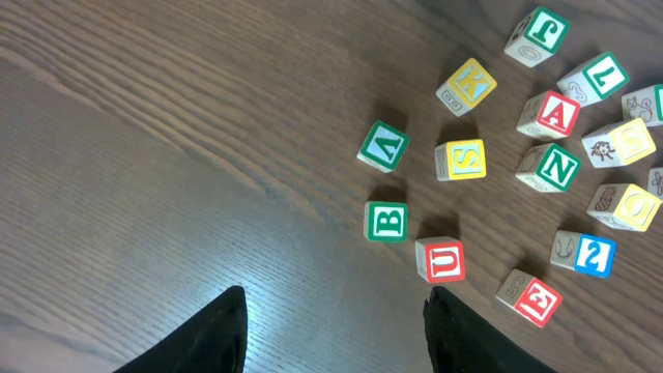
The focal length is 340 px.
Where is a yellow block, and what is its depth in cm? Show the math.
Location: (472, 83)
Edge pixels: (458, 69), (485, 96)
Span in pixels = √((485 - 458)² + (96 - 69)²) = 38 px
Real span ≈ 3.0 cm
Distance from the camera = focal length × real span / span in pixels = 340 × 3.0 / 38 = 26.8 cm
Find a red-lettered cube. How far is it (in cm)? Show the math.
Location: (546, 123)
Edge pixels: (540, 139), (558, 94)
Span in pixels = √((558 - 540)² + (139 - 94)²) = 48 px
Real span ≈ 3.8 cm
Distance from the camera = focal length × real span / span in pixels = 340 × 3.8 / 48 = 26.9 cm
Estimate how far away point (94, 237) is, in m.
0.286
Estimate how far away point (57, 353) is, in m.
0.284
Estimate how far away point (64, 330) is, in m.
0.284
